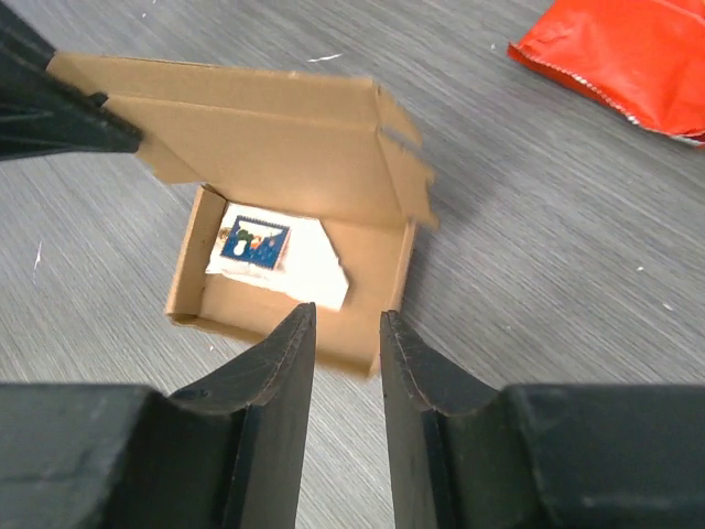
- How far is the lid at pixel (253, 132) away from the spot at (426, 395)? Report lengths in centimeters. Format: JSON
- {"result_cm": 14.2}
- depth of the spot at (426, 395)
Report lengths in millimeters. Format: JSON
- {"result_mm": 74}
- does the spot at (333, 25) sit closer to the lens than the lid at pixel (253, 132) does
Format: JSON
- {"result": false}
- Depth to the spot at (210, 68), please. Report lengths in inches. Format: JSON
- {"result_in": 5.8}
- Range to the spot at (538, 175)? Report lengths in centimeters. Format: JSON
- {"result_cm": 23.8}
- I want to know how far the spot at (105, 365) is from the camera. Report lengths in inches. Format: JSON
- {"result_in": 12.7}
